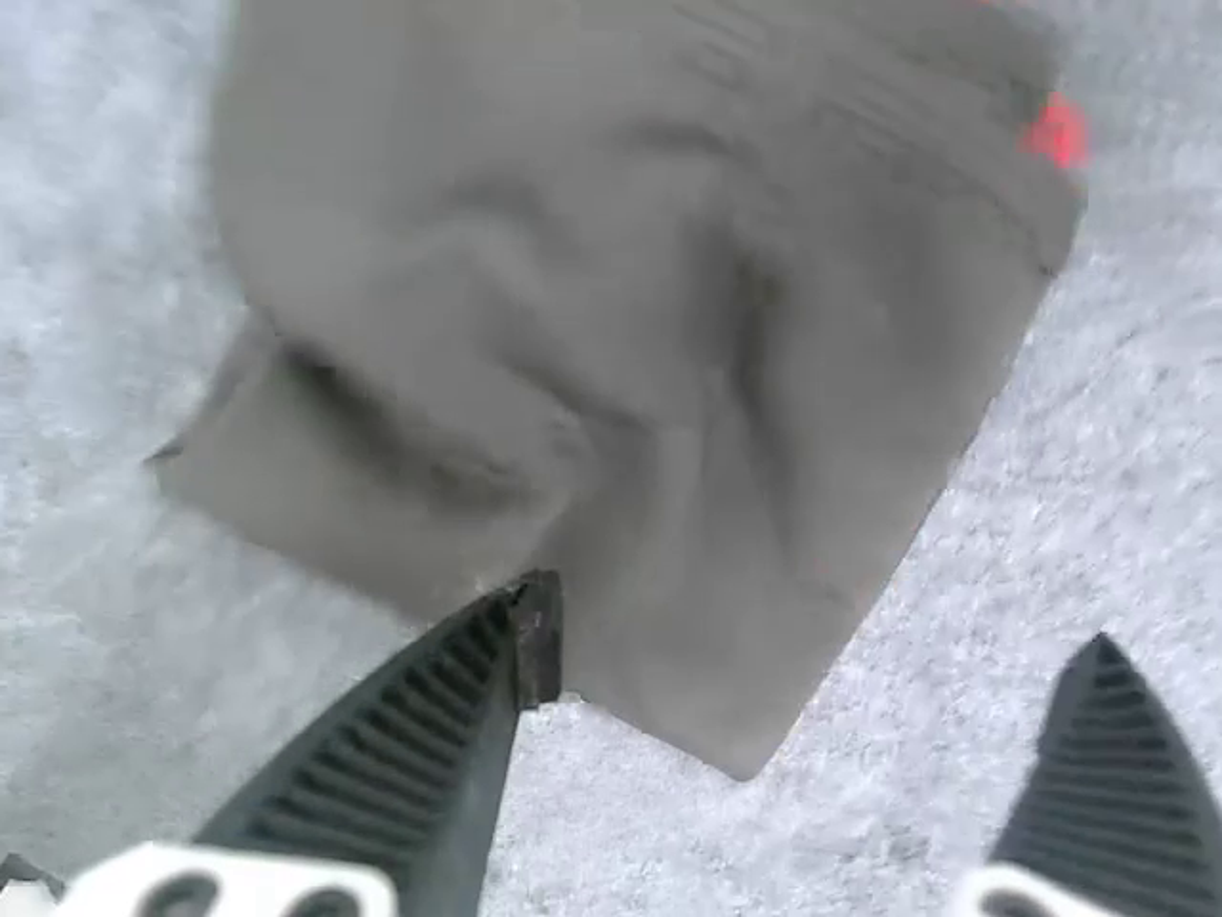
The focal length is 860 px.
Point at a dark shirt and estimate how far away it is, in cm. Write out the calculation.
Location: (631, 325)
Opposite edges: (221, 70), (971, 436)
Apparent size = √((971 − 221)² + (436 − 70)²) = 835 px
Actual size ≈ 19.9 cm
Depth = focal length × actual size ÷ apparent size = 860 × 19.9 ÷ 835 = 20.5 cm
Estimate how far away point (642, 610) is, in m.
0.24
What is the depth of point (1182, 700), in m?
0.27
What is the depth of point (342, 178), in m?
0.19
